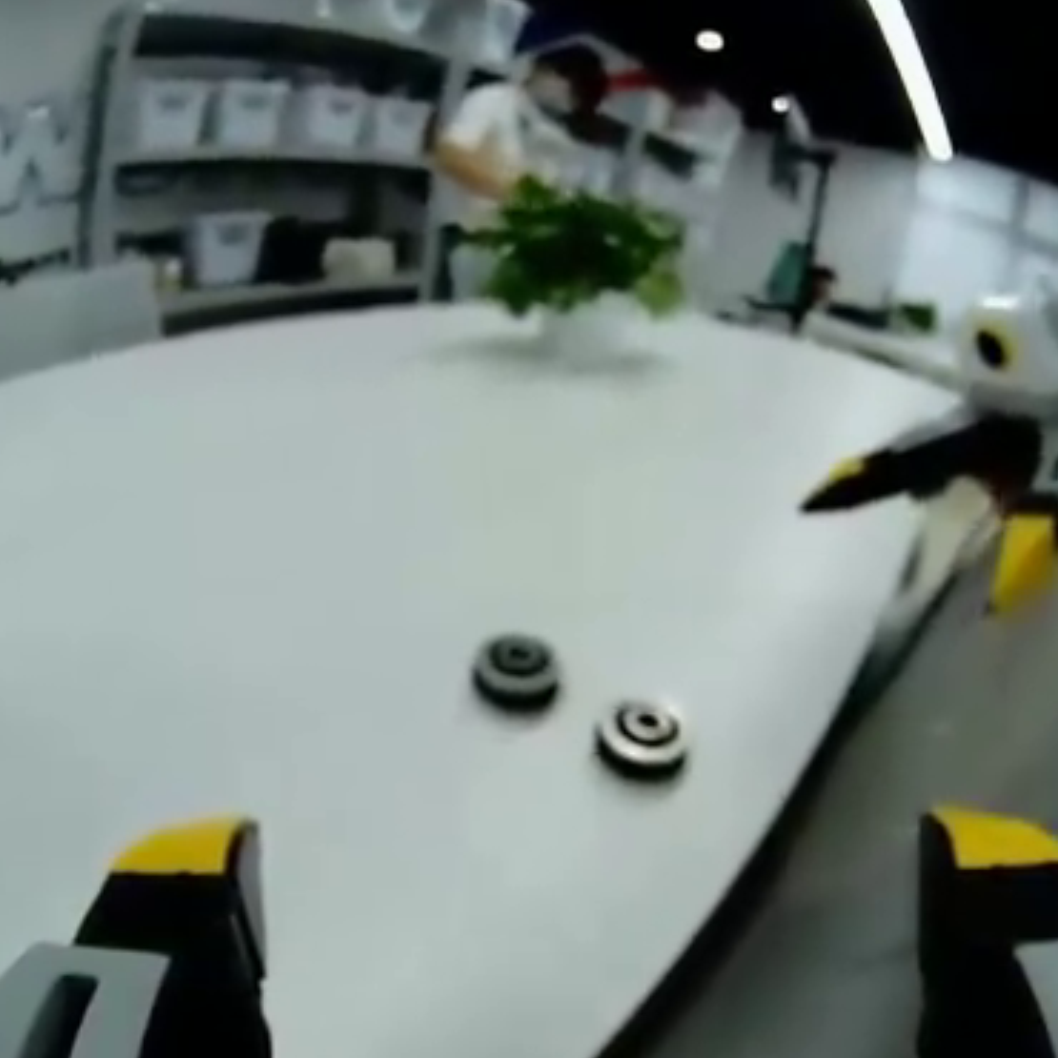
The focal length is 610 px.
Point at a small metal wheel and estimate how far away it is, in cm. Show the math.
Position in the image: (513, 670)
Edges: (473, 674), (559, 674)
Apparent span = 559 - 473 = 86 px
Actual span ≈ 4.1 cm
Distance from the camera = focal length · actual span / apparent span = 610 · 4.1 / 86 = 29.1 cm
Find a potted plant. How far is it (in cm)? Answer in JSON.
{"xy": [570, 253], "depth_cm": 84.8}
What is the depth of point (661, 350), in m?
1.213
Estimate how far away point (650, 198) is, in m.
3.472
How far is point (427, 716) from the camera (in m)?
0.274
